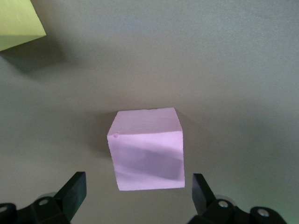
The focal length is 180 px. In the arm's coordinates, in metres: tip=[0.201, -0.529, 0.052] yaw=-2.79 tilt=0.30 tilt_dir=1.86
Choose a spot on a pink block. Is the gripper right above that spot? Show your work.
Pink block: at (147, 149)
Where the gripper would land: (139, 182)
Gap right in the image: about 0.008 m
Gap up in the image: about 0.036 m
Image right, in the arm's axes = (cos(yaw), sin(yaw)) = (cos(-2.79), sin(-2.79)) = (-0.939, -0.344)
Image up, in the arm's axes = (-sin(yaw), cos(yaw)) = (0.344, -0.939)
Move = gap right * image right + gap up * image up = 0.008 * (-0.939, -0.344) + 0.036 * (0.344, -0.939) = (0.005, -0.037) m
Target = tip + move = (0.201, -0.529) + (0.005, -0.037) = (0.206, -0.566) m
Distance to move = sqrt(0.005^2 + (-0.037)^2) = 0.037 m
Lined up (within 0.02 m)? 0.037 >= 0.02, so no
